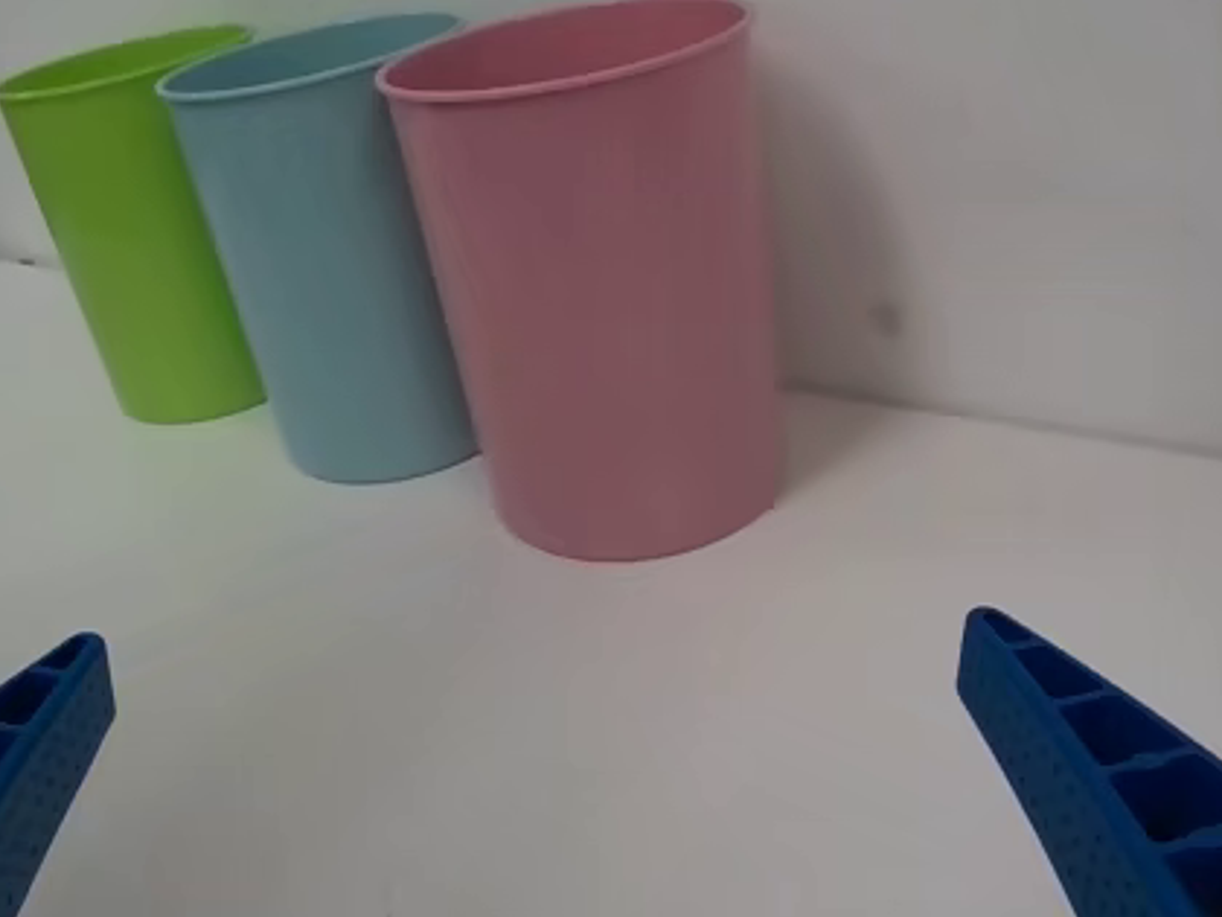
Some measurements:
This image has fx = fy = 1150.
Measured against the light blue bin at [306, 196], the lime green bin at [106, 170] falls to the left in the image.
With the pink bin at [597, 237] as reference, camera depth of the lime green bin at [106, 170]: farther.
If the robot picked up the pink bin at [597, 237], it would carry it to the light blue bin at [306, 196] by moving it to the left in the frame.
